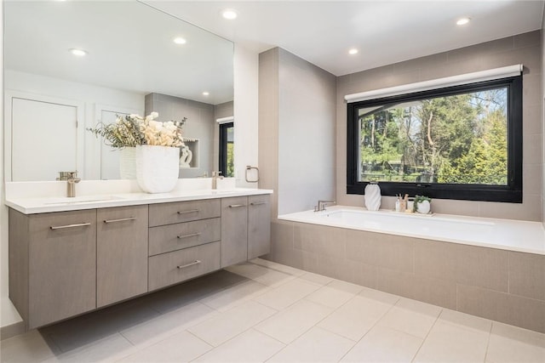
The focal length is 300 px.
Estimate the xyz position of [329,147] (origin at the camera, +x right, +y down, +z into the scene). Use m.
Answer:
(0.74, -0.45, 3.94)

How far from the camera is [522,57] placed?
284 cm

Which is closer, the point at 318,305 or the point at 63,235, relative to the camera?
the point at 63,235

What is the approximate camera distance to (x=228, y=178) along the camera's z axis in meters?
3.08

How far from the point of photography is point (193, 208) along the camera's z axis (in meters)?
2.14

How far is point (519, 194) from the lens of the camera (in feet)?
9.45

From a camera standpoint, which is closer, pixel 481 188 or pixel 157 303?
pixel 157 303

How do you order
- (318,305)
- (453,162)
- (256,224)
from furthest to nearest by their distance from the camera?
(453,162) → (256,224) → (318,305)

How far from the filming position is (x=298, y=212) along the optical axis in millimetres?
3434

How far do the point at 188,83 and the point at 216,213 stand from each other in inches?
50.4

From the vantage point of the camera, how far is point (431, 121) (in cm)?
346

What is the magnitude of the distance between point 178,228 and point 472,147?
307cm

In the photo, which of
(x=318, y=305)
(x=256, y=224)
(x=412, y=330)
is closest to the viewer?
(x=412, y=330)

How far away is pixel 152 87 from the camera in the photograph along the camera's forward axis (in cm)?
248

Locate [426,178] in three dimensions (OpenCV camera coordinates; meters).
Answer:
(1.79, -0.04, 3.50)

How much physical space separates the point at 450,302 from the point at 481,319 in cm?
20

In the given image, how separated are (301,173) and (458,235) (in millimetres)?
1656

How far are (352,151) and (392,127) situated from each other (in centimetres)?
58

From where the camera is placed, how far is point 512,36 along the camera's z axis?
287 cm

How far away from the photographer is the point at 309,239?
2.93 m

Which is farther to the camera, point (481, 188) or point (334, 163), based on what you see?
point (334, 163)

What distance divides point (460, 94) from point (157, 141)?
10.3 feet

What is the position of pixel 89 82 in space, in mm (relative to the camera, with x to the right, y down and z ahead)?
(-1296, -701, 2131)
